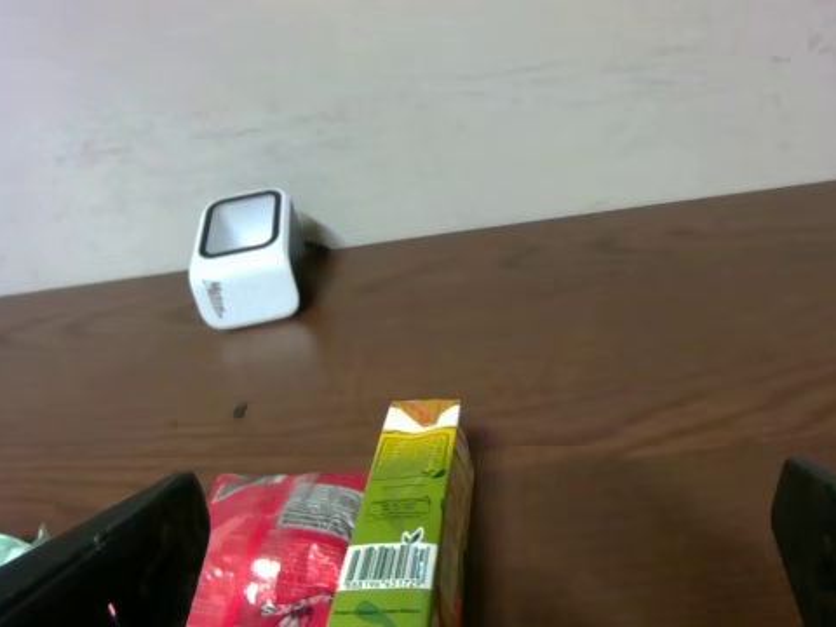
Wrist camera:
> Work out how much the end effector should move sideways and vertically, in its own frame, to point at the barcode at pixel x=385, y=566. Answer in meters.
0.036 left; 0.107 down
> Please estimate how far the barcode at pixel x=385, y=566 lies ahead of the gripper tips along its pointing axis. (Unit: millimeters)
83
